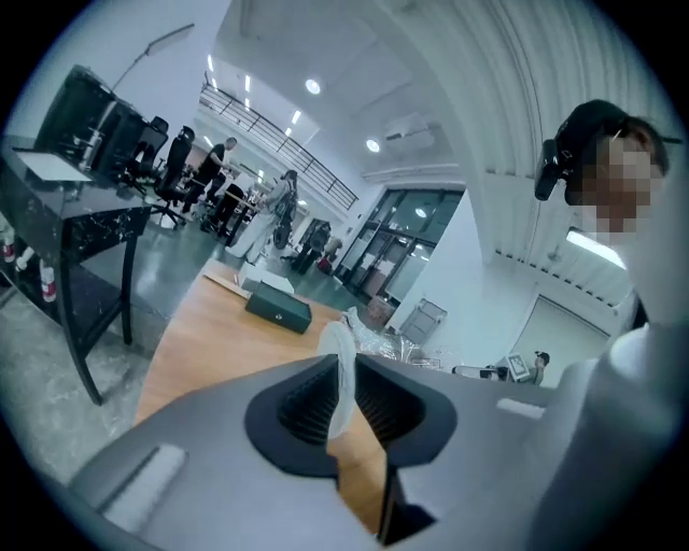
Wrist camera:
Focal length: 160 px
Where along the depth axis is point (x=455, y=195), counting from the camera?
407 cm.

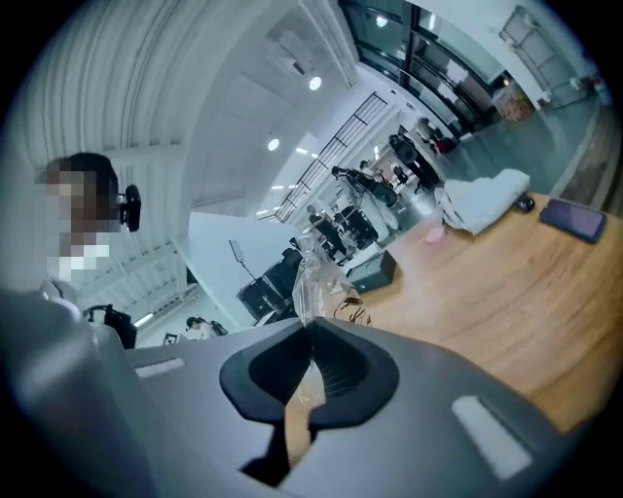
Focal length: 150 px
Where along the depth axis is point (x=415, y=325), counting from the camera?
30 cm.

